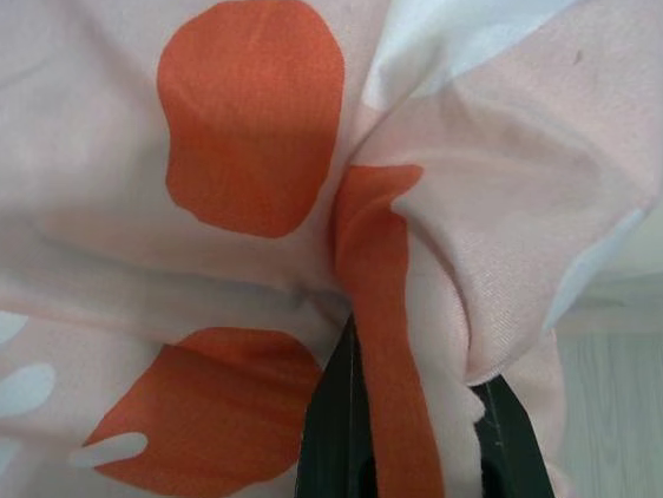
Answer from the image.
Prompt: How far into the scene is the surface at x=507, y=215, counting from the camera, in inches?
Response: 2.6

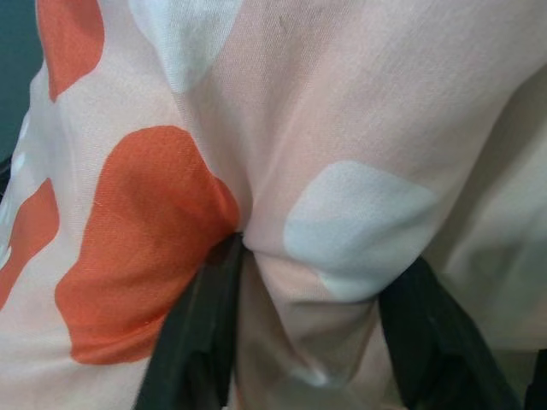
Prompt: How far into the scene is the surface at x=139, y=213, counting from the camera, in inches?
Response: 3.4

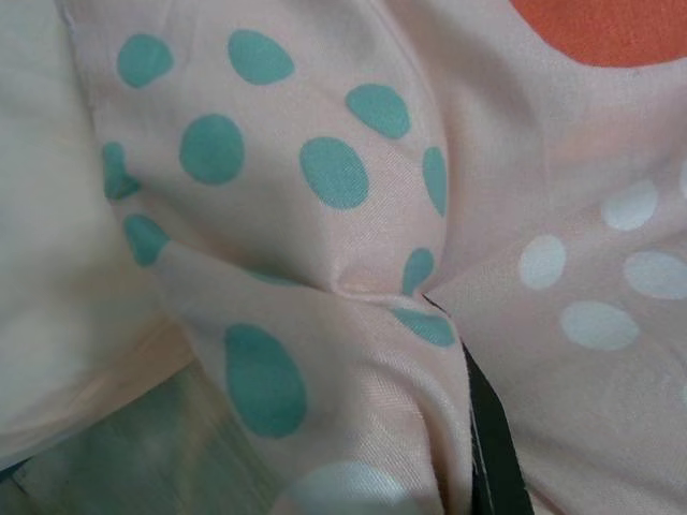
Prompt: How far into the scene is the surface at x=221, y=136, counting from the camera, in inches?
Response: 2.7

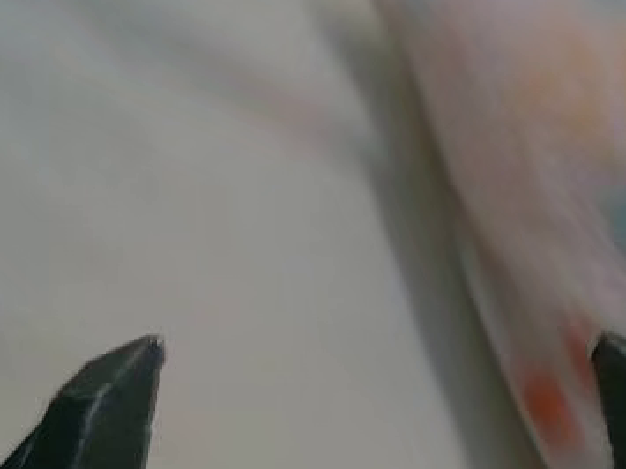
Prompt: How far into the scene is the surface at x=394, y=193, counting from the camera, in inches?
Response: 13.1

